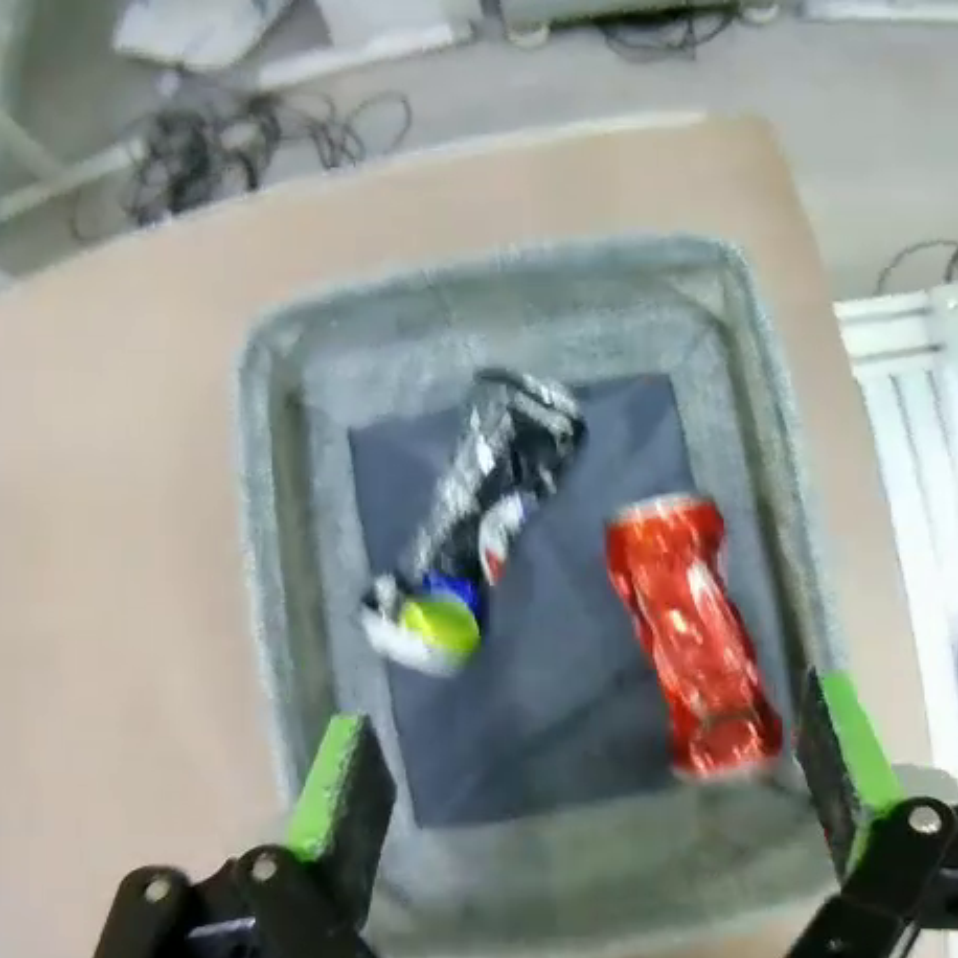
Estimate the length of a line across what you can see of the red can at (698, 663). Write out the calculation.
True span ≈ 11.8 cm
Edge pixels: (652, 502), (729, 771)
Apparent span = √((729 − 652)² + (771 − 502)²) = 280 px
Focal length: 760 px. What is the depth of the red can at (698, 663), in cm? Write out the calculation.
Depth = focal length × true span / apparent span = 760 × 11.8 / 280 = 32.0 cm
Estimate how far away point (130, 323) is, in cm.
39.2
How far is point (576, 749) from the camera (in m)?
0.347
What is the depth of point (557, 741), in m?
0.347
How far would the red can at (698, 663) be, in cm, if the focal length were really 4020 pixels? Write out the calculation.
Depth = focal length × true span / apparent span = 4020 × 11.8 / 280 = 169.4 cm
